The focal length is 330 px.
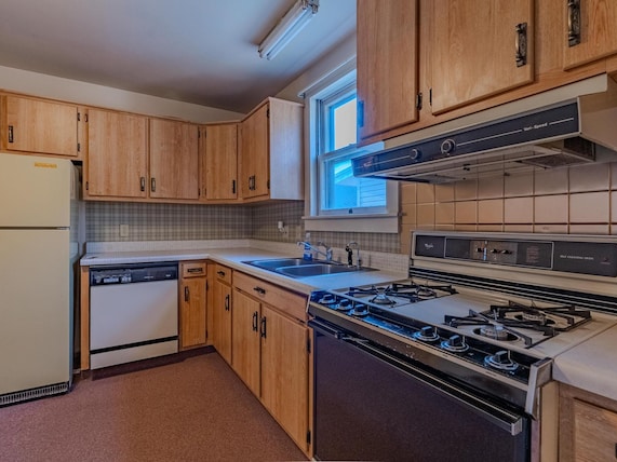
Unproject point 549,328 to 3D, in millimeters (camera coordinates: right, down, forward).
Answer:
(635, 257, 859)

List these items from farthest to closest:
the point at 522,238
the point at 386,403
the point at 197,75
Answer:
1. the point at 197,75
2. the point at 522,238
3. the point at 386,403

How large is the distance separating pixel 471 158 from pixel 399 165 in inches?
10.7

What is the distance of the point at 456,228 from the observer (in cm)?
152

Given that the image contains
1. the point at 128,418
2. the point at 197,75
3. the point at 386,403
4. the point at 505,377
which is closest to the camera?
the point at 505,377

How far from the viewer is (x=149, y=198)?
3.04m

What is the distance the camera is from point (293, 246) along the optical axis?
293 cm

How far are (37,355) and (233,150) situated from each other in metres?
2.14

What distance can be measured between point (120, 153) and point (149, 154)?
0.73 feet

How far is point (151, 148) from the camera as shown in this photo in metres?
3.02

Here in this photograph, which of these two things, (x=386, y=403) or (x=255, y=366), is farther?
(x=255, y=366)

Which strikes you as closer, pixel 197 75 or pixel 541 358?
pixel 541 358

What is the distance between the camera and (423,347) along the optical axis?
33.6 inches

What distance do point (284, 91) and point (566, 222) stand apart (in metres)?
2.57

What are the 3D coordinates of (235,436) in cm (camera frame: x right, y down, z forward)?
(-40, 112, 184)

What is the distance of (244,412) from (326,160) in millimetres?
1812

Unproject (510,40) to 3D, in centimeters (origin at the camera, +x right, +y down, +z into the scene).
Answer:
(61, -58, 99)

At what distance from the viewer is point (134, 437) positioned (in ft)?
6.05

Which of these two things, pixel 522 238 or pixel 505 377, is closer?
pixel 505 377

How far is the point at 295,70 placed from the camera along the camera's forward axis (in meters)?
2.75

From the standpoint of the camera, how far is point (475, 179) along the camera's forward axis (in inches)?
57.1

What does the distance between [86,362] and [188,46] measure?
95.7 inches

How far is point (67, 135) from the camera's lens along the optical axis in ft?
8.86
